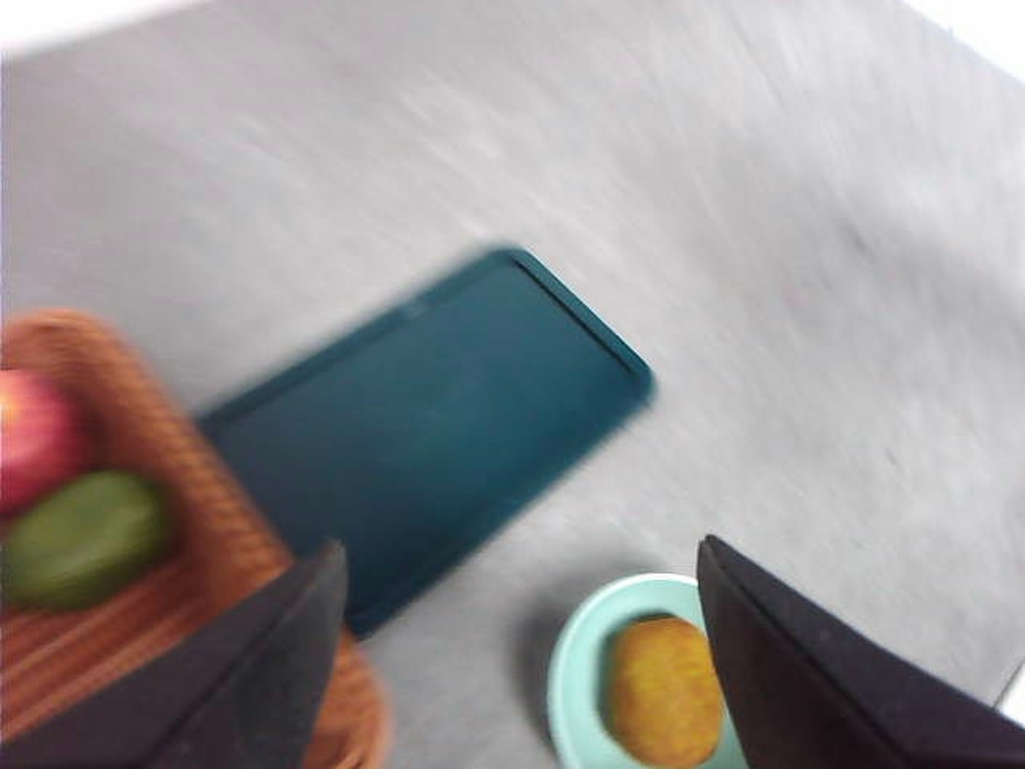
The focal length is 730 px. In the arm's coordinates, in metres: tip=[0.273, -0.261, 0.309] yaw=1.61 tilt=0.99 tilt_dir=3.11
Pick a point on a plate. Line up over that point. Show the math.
Plate: at (433, 433)
Spot straight below the gripper: below the picture
Offset right in the picture ~ -0.029 m
Offset up in the picture ~ 0.188 m
Picture right, in the arm's axes = (cos(yaw), sin(yaw)) = (cos(1.61), sin(1.61)) = (-0.039, 0.999)
Picture up, in the arm's axes = (-sin(yaw), cos(yaw)) = (-0.999, -0.039)
Move = offset right * picture right + offset up * picture up = -0.029 * (-0.039, 0.999) + 0.188 * (-0.999, -0.039) = (-0.187, -0.036) m
Goal = tip + move = (0.273, -0.261) + (-0.187, -0.036) = (0.086, -0.297) m
Length of the move = sqrt((-0.187)**2 + (-0.036)**2) = 0.190 m
Lined up already (within 0.02 m)? 0.190 >= 0.02, so no
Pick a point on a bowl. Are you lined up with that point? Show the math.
Bowl: at (569, 673)
Spot straight below the gripper: below the picture
Offset right in the picture ~ 0.053 m
Offset up in the picture ~ 0.054 m
Picture right, in the arm's axes = (cos(yaw), sin(yaw)) = (cos(1.61), sin(1.61)) = (-0.039, 0.999)
Picture up, in the arm's axes = (-sin(yaw), cos(yaw)) = (-0.999, -0.039)
Move = offset right * picture right + offset up * picture up = 0.053 * (-0.039, 0.999) + 0.054 * (-0.999, -0.039) = (-0.056, 0.051) m
Goal = tip + move = (0.273, -0.261) + (-0.056, 0.051) = (0.217, -0.210) m
Length of the move = sqrt((-0.056)**2 + 0.051**2) = 0.076 m
Lined up (within 0.02 m)? 0.076 >= 0.02, so no
